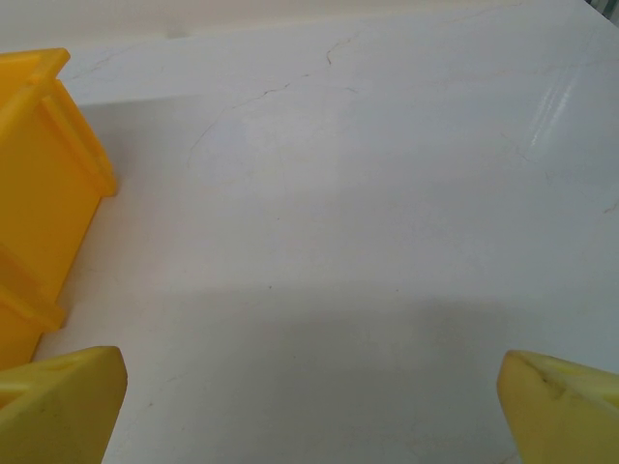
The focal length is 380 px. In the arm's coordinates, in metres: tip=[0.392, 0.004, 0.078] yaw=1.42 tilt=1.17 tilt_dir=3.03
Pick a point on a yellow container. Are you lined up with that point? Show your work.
Yellow container: at (39, 192)
Where the gripper would land if it went straight down: (326, 431)
Offset right in the picture: about -0.132 m
Offset up in the picture: about 0.093 m
Picture right, in the arm's axes = (cos(yaw), sin(yaw)) = (cos(1.42), sin(1.42)) = (0.150, 0.989)
Picture up, in the arm's axes = (-sin(yaw), cos(yaw)) = (-0.989, 0.150)
Move = offset right * picture right + offset up * picture up = -0.132 * (0.150, 0.989) + 0.093 * (-0.989, 0.150) = (-0.112, -0.117) m
Goal = tip + move = (0.392, 0.004) + (-0.112, -0.117) = (0.280, -0.113) m
Distance to move = sqrt((-0.112)^2 + (-0.117)^2) = 0.162 m
Lined up (within 0.02 m)? 0.162 >= 0.02, so no
